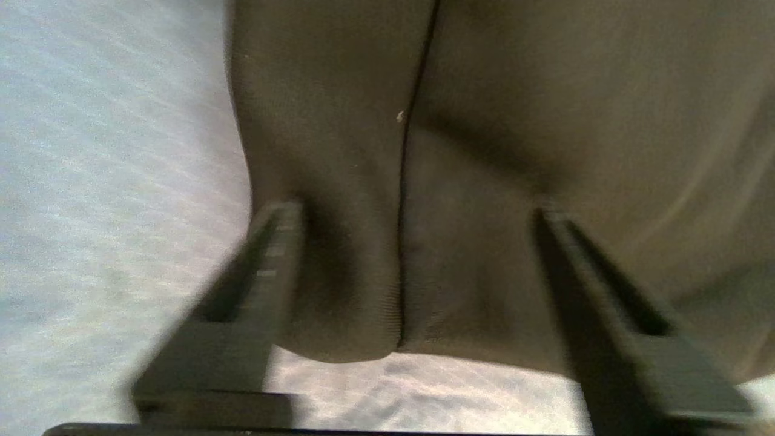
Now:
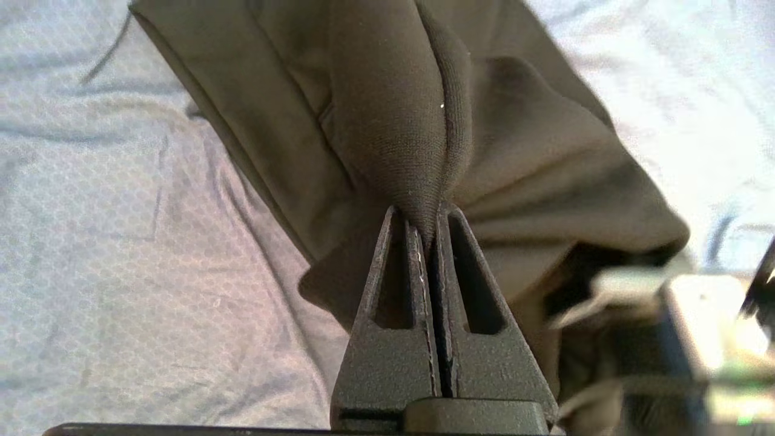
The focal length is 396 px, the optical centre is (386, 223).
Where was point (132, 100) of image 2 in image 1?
out of view
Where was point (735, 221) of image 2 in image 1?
out of view
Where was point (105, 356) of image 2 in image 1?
[111, 223]
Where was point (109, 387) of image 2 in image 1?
[147, 281]
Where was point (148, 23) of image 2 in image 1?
out of view
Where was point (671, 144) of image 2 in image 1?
out of view
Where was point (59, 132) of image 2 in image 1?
out of view
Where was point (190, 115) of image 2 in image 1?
out of view
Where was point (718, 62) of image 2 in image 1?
out of view
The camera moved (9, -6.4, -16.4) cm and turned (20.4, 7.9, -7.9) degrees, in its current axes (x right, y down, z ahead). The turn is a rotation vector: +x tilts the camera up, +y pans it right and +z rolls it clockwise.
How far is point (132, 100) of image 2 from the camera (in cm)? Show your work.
In image 1: out of view, so can't triangulate
Depth by eye ~ 26.2 cm
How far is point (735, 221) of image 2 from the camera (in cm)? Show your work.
In image 1: out of view, so can't triangulate
Depth by eye ~ 52.9 cm
